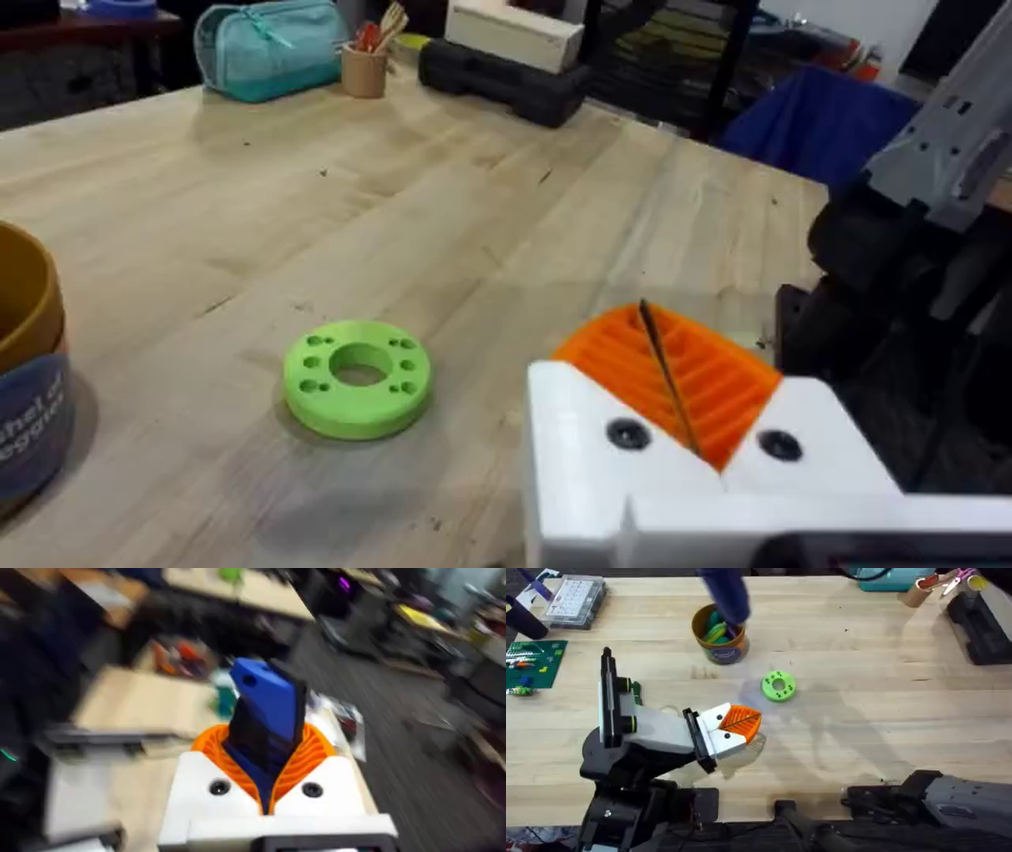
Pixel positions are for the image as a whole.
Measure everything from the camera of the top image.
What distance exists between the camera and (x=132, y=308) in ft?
1.233

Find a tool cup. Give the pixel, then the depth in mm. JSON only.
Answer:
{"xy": [363, 66], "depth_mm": 743}

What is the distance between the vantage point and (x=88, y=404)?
313mm

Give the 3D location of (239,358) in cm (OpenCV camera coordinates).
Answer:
(-16.3, 4.3, 36.0)

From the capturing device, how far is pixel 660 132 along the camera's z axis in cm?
90.3

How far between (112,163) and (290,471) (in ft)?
1.218

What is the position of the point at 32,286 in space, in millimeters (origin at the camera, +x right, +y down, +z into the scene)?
(-225, -2, 276)

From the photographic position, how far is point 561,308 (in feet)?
1.553

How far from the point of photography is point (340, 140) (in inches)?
25.43

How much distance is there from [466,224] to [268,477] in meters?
0.311

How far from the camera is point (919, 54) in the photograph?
1.542 m

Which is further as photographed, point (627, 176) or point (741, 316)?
point (627, 176)

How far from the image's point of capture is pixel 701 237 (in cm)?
63.2

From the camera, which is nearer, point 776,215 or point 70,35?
point 776,215

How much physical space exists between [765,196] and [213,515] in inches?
29.03

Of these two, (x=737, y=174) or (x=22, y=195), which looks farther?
(x=737, y=174)

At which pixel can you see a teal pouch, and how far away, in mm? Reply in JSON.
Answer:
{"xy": [270, 44], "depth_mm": 673}

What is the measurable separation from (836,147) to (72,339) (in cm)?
148.7

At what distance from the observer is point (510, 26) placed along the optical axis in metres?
0.837
